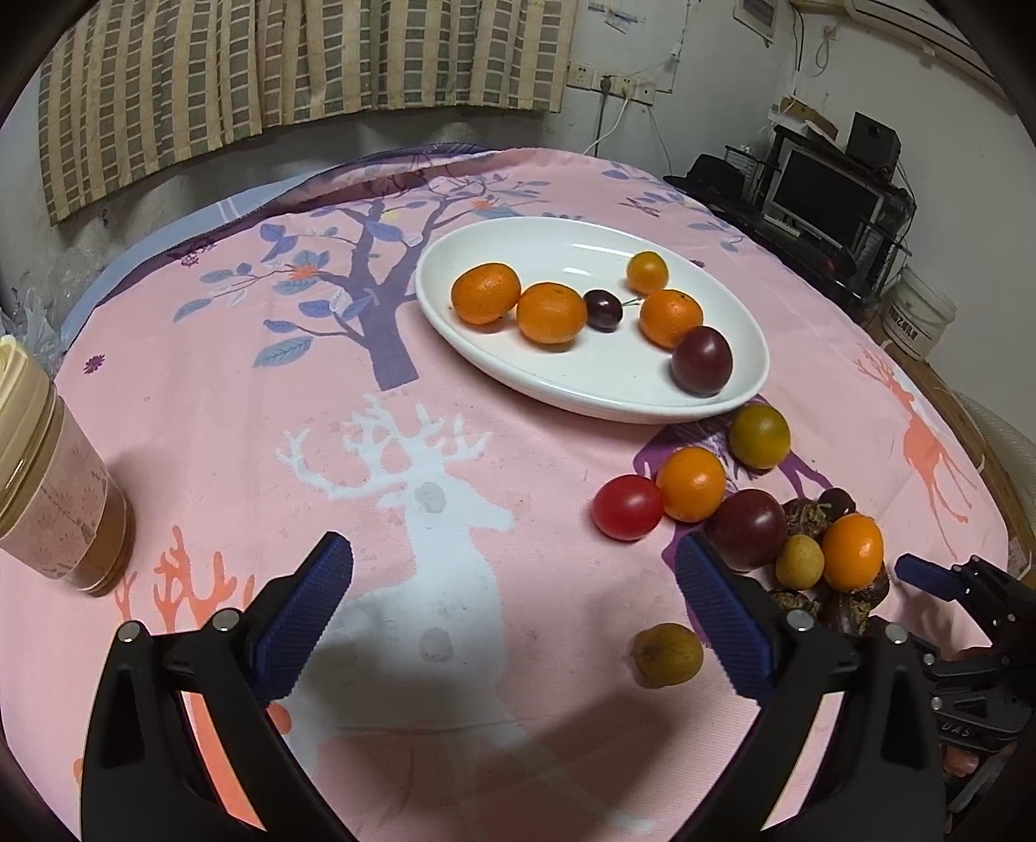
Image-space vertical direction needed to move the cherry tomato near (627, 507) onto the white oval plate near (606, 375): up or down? Up.
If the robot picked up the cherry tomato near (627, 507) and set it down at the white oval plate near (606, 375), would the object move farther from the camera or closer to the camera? Farther.
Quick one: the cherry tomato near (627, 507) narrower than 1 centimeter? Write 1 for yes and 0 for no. 0
